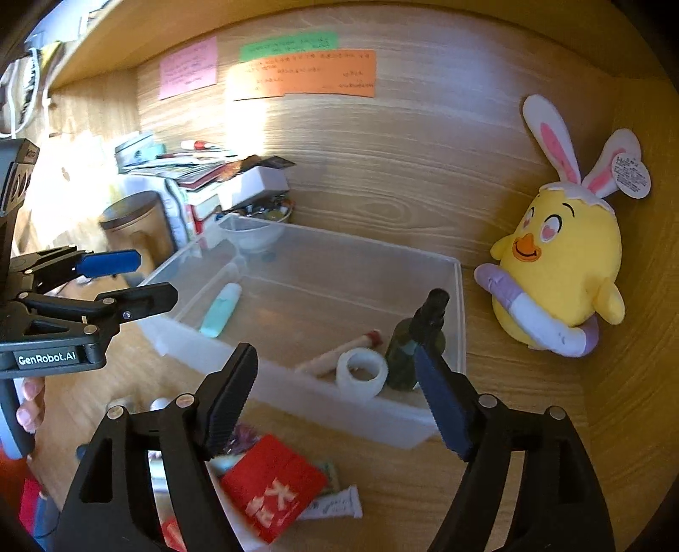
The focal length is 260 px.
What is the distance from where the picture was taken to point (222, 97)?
11.71 inches

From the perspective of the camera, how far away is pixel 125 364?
20.1 centimetres

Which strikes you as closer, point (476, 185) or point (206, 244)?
point (206, 244)

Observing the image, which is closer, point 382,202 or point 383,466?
point 383,466

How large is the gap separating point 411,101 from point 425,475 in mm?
367

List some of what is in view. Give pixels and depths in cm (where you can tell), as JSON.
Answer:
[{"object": "teal tube", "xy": [220, 310], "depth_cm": 25.2}, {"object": "dark green bottle", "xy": [409, 348]}, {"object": "white tape roll", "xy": [360, 371], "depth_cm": 21.4}, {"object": "red packet", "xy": [276, 484], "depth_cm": 12.4}, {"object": "red cap", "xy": [373, 337], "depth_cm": 23.0}, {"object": "clear plastic bin", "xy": [457, 306]}]

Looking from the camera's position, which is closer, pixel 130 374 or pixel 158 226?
pixel 130 374

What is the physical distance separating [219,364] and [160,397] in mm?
89

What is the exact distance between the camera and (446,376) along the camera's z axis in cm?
8.4

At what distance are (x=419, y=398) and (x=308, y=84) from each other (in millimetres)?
371

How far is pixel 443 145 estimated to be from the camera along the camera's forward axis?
0.27m

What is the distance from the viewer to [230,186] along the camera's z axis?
0.998 feet

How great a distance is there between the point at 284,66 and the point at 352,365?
0.36m

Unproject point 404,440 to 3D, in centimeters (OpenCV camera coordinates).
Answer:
(4.8, 11.1, 15.5)

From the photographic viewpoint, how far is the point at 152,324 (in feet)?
0.58

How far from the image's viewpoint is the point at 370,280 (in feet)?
0.89

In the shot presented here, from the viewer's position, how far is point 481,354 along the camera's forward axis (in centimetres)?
23.2

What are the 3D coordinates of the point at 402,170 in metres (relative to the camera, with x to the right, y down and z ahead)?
(0.085, -0.141, 0.302)
